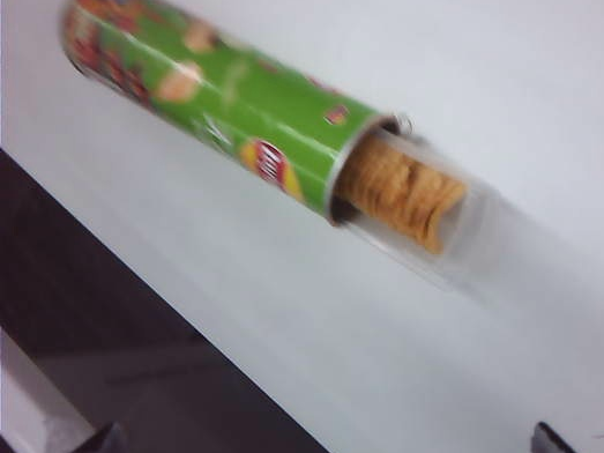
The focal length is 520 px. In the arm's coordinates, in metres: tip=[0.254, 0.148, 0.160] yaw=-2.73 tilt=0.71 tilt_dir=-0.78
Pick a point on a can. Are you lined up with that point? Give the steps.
Can: at (266, 113)
Spot straight below the gripper: (481, 325)
Error right in the picture ≈ -0.102 m
Error up in the picture ≈ 0.111 m
Picture right, in the arm's axes = (cos(yaw), sin(yaw)) = (cos(-2.73), sin(-2.73)) = (-0.916, -0.400)
Picture up, in the arm's axes = (-sin(yaw), cos(yaw)) = (0.400, -0.916)
Move = error right × picture right + error up × picture up = -0.102 × (-0.916, -0.400) + 0.111 × (0.400, -0.916) = (0.138, -0.061) m
Goal = tip + move = (0.254, 0.148) + (0.138, -0.061) = (0.392, 0.087) m
Distance to move = √(0.138² + (-0.061)²) = 0.151 m
Lined up (within 0.02 m)? 0.151 ≥ 0.02, so no
